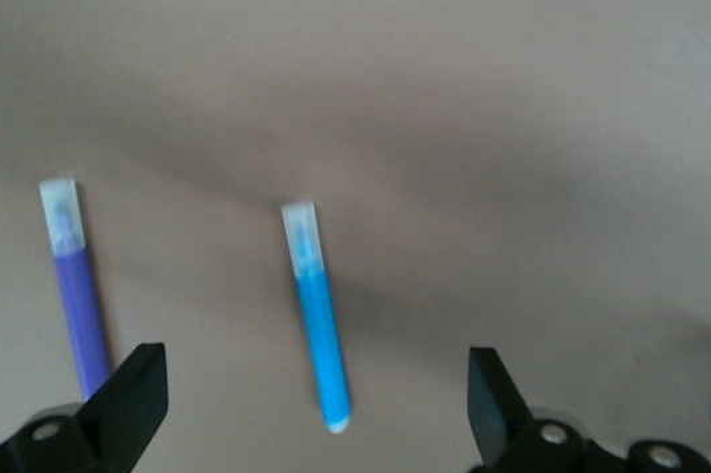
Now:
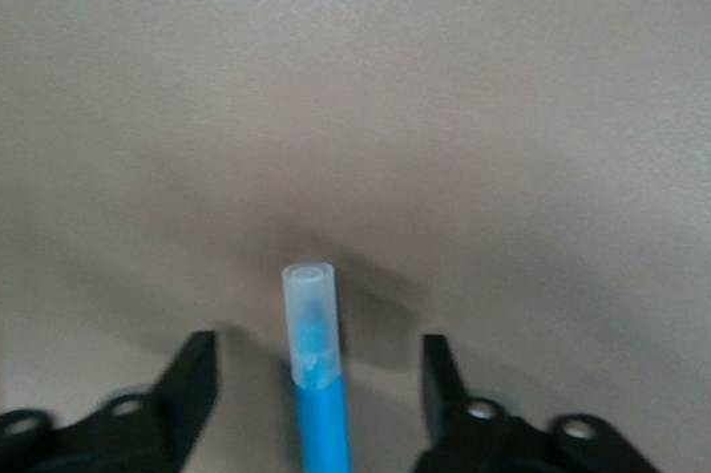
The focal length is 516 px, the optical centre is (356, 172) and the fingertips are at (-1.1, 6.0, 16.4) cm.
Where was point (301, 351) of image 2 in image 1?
[297, 256]
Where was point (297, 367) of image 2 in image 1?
[295, 266]
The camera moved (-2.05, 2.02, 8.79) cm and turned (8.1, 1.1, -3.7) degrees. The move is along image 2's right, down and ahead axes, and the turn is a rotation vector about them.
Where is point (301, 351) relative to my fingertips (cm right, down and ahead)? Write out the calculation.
Same point in image 1: (297, 256)
Lens distortion: small
Corrected for the turn = (297, 256) rotated by (-8.1, -1.1, 3.7) degrees = (277, 329)
Disparity in x = 277 − 301 = -24 px
Pixels from centre = 277 − 356 = -79 px
Depth = (focal length × move right − pixels from centre × move ahead) ÷ disparity = (516 × (-2.05) − (-79) × 8.79) ÷ (-24) = (-1057.8 − (-694.41)) ÷ (-24) = -363.39 ÷ (-24) = 15.1 cm
Right of the camera = (x − centre x) × depth ÷ focal length = (301 − 356) × 15.1 ÷ 516 = -1.6 cm
Down from the camera = (y − centre y) × depth ÷ focal length = (351 − 172) × 15.1 ÷ 516 = 5.2 cm
Offset = (right, down, depth) − fingertips = (-1.6, 5.2, 15.1) − (-1.1, 6.0, 16.4) = (-0.5, -0.8, -1.3) cm
Between the fingers? yes
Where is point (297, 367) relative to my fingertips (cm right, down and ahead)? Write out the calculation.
Same point in image 1: (295, 266)
Lens distortion: small
Corrected for the turn = (295, 266) rotated by (-8.1, -1.1, 3.7) degrees = (274, 339)
Disparity in y = 339 − 367 = -28 px
Pixels from centre = 339 − 172 = 167 px
Depth = (focal length × move down − pixels from centre × move ahead) ÷ disparity = (516 × 2.02 − 167 × 8.79) ÷ (-28) = (1042.32 − 1467.93) ÷ (-28) = -425.61 ÷ (-28) = 15.2 cm
Right of the camera = (x − centre x) × depth ÷ focal length = (297 − 356) × 15.2 ÷ 516 = -1.7 cm
Down from the camera = (y − centre y) × depth ÷ focal length = (367 − 172) × 15.2 ÷ 516 = 5.7 cm
Offset = (right, down, depth) − fingertips = (-1.7, 5.7, 15.2) − (-1.1, 6.0, 16.4) = (-0.6, -0.3, -1.2) cm
Between the fingers? yes
